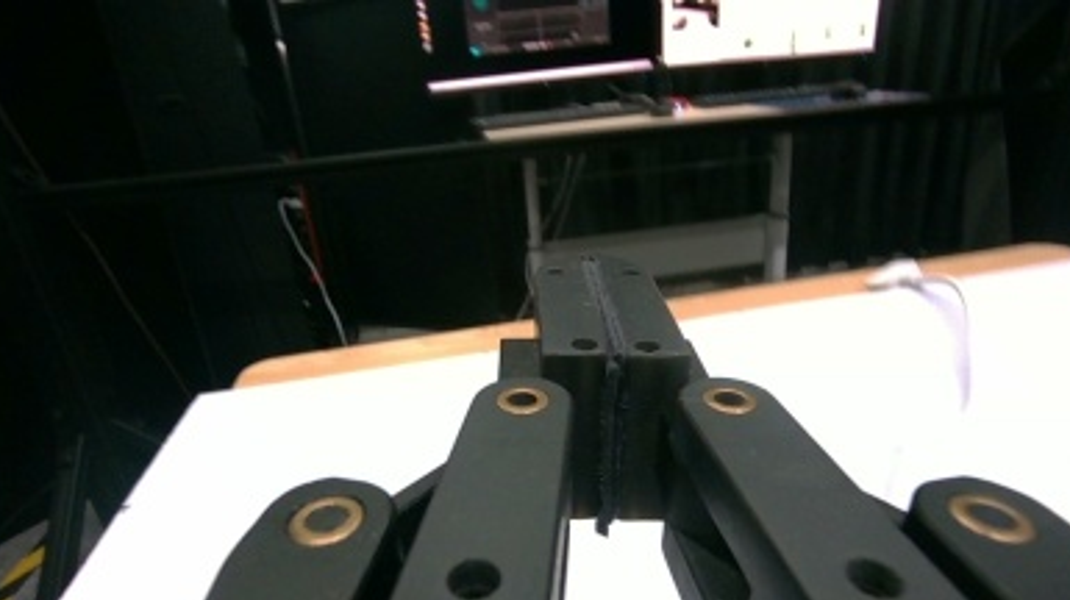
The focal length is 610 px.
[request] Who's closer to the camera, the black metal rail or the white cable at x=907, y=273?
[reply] white cable
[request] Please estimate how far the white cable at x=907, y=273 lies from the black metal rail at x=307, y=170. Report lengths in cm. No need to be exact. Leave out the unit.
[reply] 100
